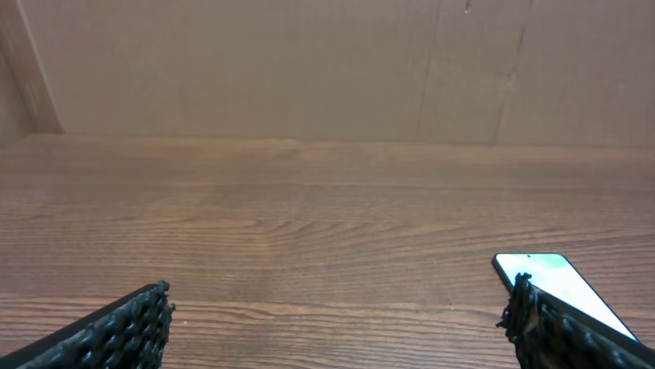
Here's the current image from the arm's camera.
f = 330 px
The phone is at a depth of 12 in.
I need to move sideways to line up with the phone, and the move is 9 in right.
